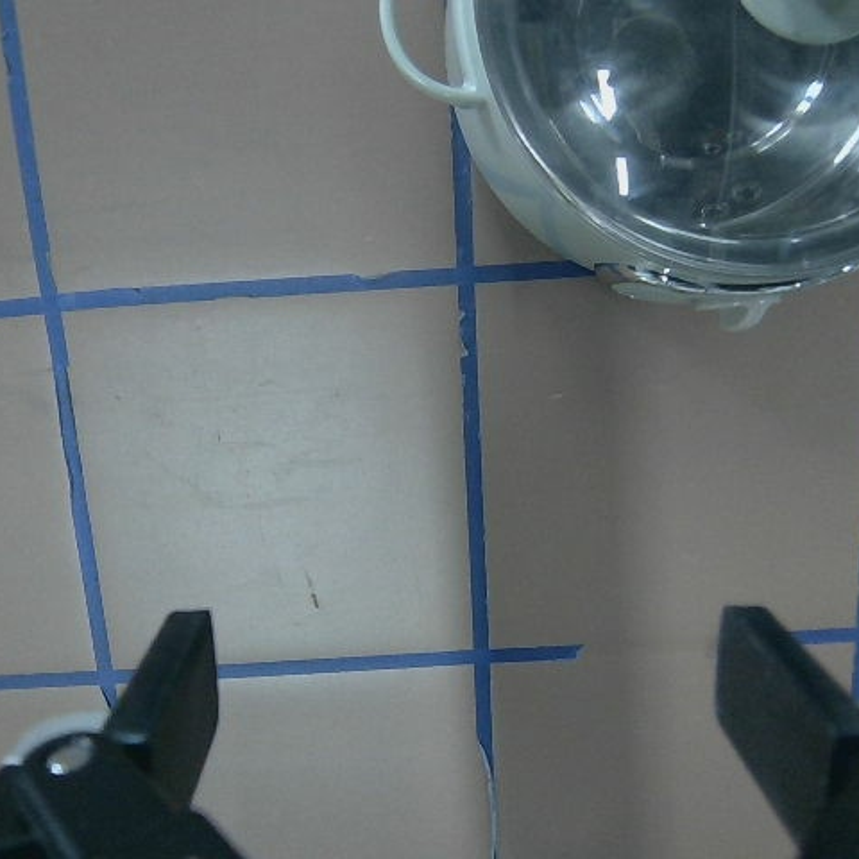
Which way should I jog the tool to line it up with the pot near x=725, y=156, left or right? right
Compute the up-down displacement of the pot near x=725, y=156 from the gripper's pointing axis in the gripper frame. In centimeters, please. No need to be exact. up by 12 centimeters
find the forward offset of the pot near x=725, y=156 from the fingertips along the gripper's pointing direction
In centimeters, please. No need to be exact. about 29 centimeters
